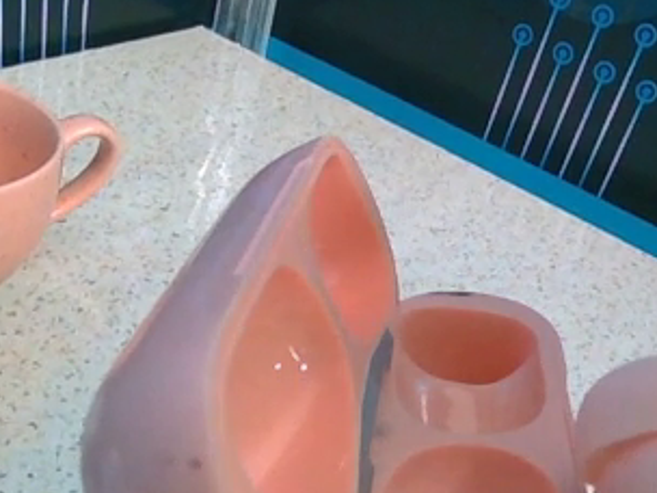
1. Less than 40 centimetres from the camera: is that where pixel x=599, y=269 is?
no
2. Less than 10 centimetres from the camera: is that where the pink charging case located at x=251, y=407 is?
yes
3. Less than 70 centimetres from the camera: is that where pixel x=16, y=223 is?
yes
